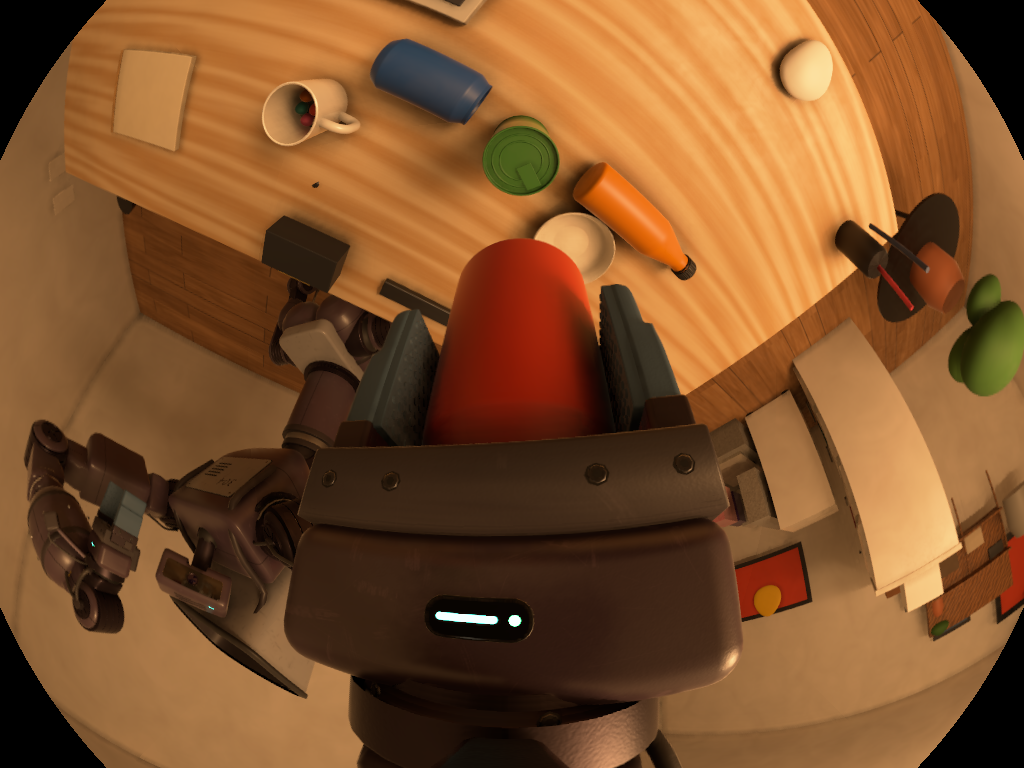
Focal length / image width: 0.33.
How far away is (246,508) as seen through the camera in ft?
1.341

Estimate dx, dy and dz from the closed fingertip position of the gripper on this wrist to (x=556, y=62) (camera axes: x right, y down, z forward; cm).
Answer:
(4.7, -33.0, 11.5)

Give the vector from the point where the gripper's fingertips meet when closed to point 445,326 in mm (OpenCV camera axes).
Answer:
(-111, -75, 412)

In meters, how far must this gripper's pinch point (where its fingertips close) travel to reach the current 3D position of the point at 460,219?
0.349

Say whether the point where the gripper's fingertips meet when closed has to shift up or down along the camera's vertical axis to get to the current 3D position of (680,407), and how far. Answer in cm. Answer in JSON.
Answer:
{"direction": "down", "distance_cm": 2.5}

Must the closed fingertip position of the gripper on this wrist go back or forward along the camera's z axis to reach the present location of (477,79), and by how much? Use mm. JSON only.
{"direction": "forward", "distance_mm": 102}

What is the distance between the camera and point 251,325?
4.875 feet

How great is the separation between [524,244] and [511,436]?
0.094 meters

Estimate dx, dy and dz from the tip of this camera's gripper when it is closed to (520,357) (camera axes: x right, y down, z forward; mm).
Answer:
(1, 12, -34)

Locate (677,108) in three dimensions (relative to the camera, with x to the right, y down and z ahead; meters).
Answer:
(0.196, -0.326, 0.269)

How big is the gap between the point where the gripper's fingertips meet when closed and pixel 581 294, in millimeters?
33

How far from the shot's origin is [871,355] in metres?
1.099

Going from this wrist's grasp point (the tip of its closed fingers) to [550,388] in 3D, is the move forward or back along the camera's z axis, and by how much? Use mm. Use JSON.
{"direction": "back", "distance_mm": 40}

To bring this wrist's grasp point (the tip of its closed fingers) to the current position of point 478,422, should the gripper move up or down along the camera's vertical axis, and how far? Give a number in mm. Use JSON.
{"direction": "down", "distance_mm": 30}

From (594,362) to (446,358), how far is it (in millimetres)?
50

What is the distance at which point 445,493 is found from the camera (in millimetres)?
64

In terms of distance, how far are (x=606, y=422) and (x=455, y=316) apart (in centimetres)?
6.9

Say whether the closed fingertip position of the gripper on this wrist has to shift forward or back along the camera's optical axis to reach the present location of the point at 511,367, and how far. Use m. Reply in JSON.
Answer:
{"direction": "back", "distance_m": 0.036}

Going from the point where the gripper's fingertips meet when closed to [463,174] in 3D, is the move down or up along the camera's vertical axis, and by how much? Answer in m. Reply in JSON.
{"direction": "up", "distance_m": 0.240}

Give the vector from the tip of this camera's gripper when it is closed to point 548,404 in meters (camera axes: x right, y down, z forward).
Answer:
(0.008, 0.025, -0.043)
